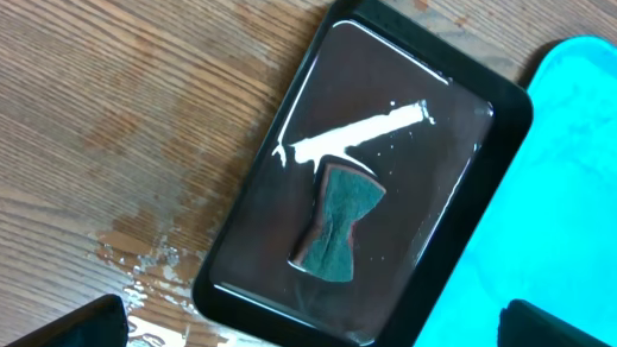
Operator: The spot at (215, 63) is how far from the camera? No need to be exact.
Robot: about 31 centimetres
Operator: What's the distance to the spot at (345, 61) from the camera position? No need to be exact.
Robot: about 32 centimetres
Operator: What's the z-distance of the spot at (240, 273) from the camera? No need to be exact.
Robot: about 33 centimetres
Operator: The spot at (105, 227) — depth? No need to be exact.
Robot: about 31 centimetres
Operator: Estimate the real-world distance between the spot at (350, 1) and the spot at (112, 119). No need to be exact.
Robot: about 20 centimetres
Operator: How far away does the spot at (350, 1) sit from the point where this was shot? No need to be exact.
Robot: about 29 centimetres
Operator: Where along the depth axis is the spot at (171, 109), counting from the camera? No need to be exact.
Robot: about 31 centimetres
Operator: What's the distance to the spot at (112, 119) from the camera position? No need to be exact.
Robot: about 30 centimetres
